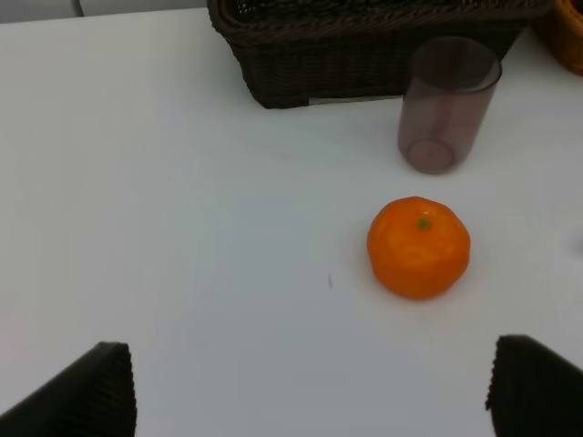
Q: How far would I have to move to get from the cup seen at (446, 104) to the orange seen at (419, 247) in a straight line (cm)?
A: 11.8 centimeters
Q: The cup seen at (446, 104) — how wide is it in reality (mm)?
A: 65 millimeters
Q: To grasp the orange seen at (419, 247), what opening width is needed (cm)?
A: 7.4 centimeters
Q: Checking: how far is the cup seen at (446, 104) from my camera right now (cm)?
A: 42.9 centimeters
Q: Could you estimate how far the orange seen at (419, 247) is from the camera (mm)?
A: 392 millimeters
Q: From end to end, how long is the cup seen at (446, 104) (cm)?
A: 11.5 centimeters
